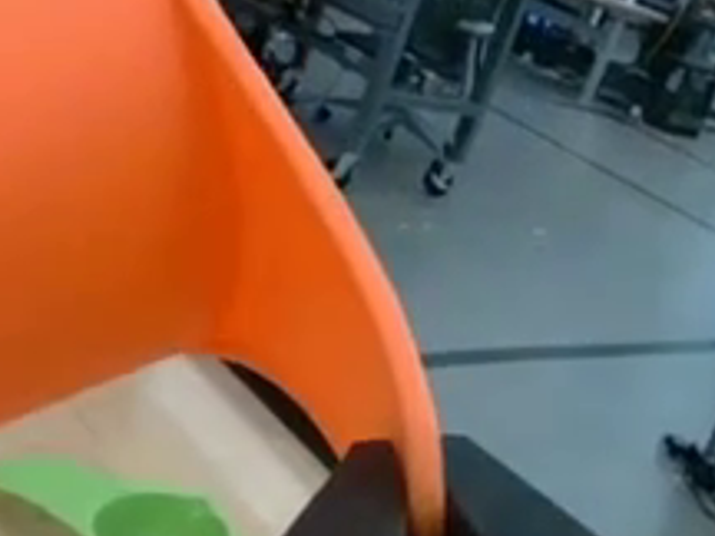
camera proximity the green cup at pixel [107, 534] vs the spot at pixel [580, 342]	the green cup at pixel [107, 534]
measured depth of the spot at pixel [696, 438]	10 feet
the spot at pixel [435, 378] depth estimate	9 feet
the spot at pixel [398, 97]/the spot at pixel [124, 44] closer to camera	the spot at pixel [124, 44]
